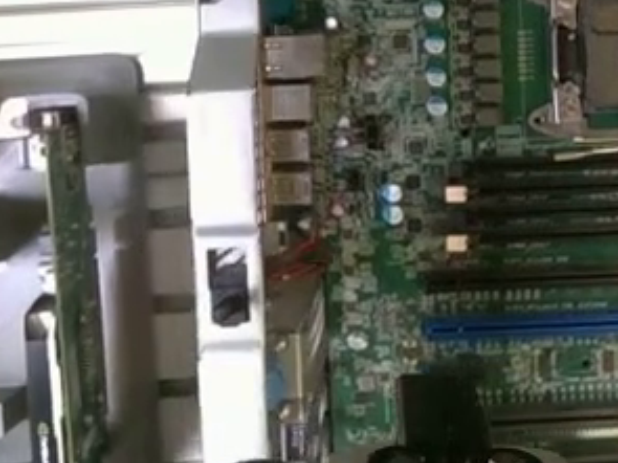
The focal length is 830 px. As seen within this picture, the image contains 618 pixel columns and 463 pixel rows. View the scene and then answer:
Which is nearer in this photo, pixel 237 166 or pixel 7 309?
pixel 237 166

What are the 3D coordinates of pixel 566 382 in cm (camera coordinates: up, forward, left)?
(-6.6, 36.2, -11.3)

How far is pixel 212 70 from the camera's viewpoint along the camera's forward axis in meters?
0.211

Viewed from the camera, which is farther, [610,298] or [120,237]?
[120,237]

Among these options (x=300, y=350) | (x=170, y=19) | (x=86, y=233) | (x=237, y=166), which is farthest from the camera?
(x=170, y=19)

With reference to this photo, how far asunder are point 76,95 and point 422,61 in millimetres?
144

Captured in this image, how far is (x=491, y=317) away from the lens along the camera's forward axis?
0.359 m

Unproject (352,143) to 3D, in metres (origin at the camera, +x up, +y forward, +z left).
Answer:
(0.038, 0.352, -0.019)

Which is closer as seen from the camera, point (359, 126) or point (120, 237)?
point (359, 126)

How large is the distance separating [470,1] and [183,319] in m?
0.194

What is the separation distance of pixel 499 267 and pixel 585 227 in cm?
4.1

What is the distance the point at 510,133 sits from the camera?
0.349 m

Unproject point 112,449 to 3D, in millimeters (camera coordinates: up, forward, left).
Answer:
(-91, 366, 82)

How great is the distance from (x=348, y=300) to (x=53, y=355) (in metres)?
0.122

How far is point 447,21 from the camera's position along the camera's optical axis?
13.59 inches

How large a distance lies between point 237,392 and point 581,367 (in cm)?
20.0

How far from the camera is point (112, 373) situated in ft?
1.264

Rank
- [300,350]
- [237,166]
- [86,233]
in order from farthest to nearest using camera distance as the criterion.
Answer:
[86,233]
[300,350]
[237,166]

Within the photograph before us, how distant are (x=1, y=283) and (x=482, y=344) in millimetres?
218

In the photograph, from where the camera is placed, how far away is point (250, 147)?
0.208 m

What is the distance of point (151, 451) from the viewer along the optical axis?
396 mm

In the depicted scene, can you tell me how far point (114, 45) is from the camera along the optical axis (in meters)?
0.381

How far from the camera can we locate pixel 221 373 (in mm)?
216
